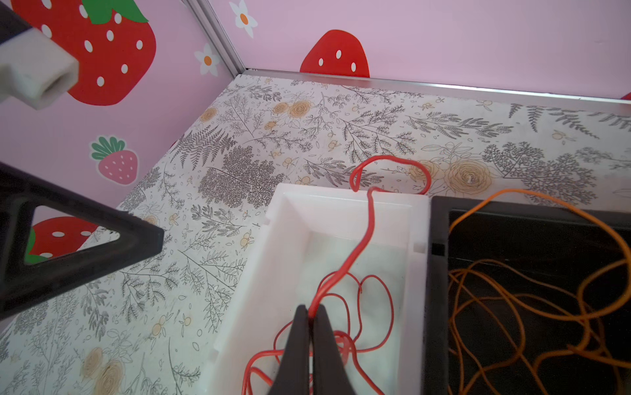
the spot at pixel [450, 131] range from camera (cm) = 25.9
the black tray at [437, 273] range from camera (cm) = 12.7
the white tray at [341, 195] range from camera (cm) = 18.1
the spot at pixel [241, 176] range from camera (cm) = 33.7
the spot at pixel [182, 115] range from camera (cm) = 50.8
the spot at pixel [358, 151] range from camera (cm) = 28.8
